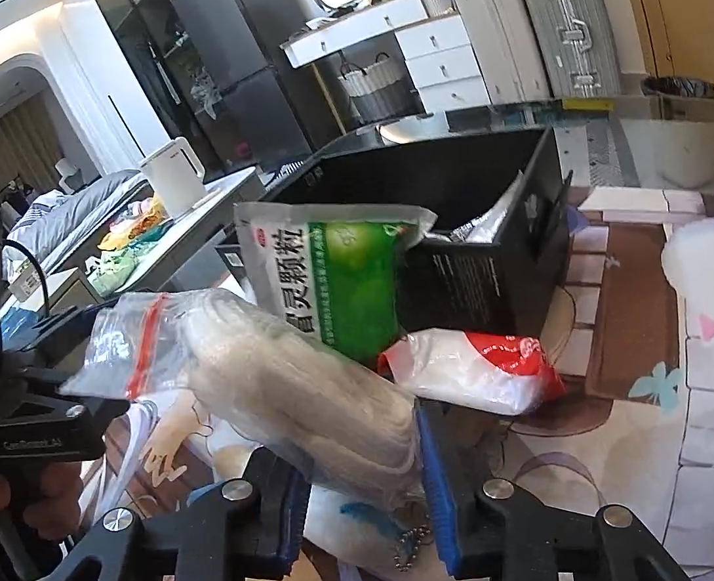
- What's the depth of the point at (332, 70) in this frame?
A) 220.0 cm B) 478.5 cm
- A
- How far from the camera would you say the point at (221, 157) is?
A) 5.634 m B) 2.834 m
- B
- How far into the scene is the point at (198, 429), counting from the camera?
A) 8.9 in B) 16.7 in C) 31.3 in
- A
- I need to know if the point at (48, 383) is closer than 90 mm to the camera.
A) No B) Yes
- A
